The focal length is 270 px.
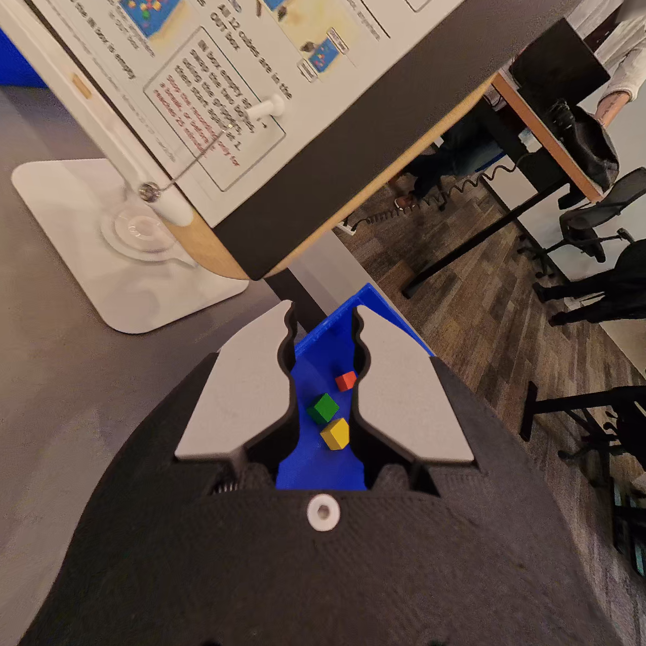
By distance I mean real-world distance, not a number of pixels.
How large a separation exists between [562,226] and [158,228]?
4131mm

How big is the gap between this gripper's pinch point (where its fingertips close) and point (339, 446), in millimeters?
223

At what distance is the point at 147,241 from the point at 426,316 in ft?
6.027

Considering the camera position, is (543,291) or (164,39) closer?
(164,39)

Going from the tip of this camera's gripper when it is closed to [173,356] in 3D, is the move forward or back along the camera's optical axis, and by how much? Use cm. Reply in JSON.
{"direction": "forward", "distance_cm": 14.4}

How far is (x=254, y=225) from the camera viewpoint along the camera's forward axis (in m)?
0.171

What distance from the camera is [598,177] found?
104.9cm

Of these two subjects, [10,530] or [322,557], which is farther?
[10,530]

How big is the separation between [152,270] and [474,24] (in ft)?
1.110

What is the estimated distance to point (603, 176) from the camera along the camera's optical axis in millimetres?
1054

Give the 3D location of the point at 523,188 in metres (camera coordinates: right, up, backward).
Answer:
(2.549, 1.713, -3.454)

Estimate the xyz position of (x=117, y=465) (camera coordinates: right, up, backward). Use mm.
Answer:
(-46, -32, -61)

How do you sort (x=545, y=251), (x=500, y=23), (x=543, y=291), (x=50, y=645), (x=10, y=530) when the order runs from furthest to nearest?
(x=545, y=251) → (x=543, y=291) → (x=10, y=530) → (x=500, y=23) → (x=50, y=645)

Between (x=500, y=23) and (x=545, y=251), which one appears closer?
(x=500, y=23)

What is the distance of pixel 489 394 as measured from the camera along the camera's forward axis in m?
1.896

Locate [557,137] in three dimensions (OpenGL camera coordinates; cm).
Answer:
(93.2, 73.7, -107.8)

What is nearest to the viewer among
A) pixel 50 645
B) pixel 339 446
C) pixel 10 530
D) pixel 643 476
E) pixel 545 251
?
pixel 50 645

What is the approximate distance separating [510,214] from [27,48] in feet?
6.046

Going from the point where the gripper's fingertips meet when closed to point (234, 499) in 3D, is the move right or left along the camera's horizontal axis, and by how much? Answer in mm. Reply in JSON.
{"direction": "left", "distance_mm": 18}

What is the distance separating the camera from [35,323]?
0.803 ft

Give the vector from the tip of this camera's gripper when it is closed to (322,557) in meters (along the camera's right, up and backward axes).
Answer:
(-0.001, -0.046, 0.100)

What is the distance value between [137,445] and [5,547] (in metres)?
0.251

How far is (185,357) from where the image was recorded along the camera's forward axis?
29.4 cm

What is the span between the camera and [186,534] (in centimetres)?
4.7

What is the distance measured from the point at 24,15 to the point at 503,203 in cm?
463.2

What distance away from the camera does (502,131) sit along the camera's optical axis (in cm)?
112.1

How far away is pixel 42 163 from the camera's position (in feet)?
0.982
